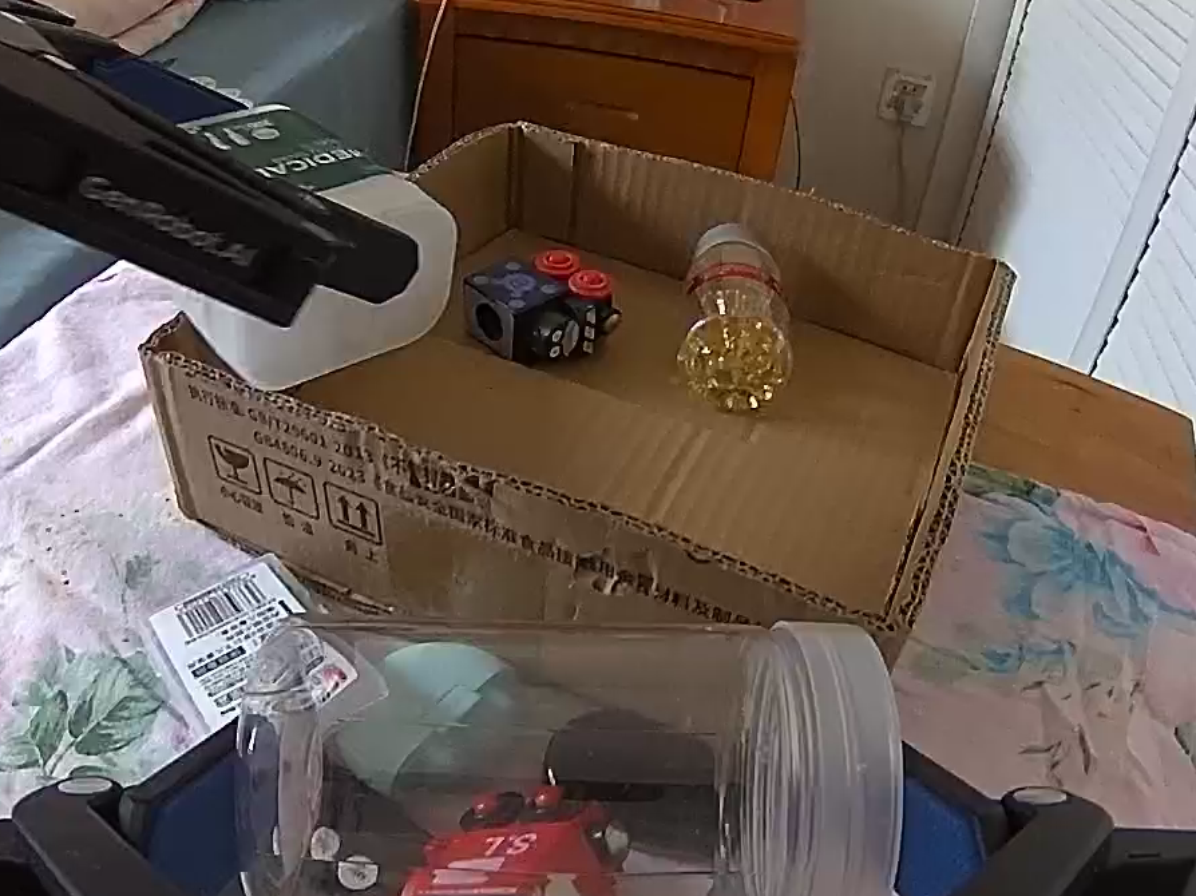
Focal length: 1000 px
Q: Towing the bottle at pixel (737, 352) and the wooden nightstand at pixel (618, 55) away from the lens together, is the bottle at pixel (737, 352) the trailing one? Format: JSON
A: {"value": "yes"}
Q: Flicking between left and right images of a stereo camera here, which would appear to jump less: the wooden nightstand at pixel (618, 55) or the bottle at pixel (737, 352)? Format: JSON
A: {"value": "the wooden nightstand"}
